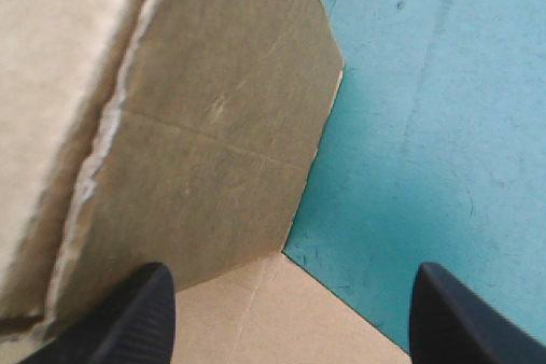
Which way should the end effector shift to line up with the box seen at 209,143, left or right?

left

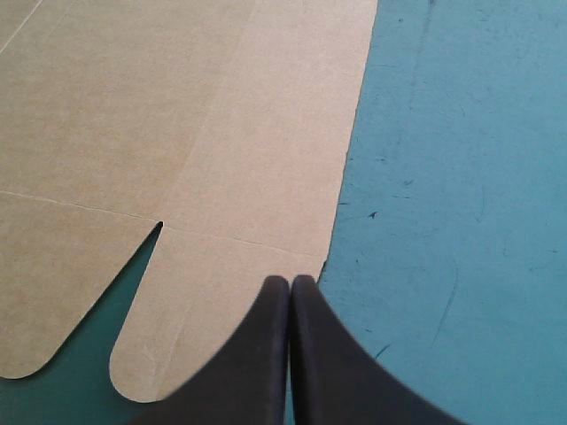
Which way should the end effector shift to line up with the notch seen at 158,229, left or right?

left

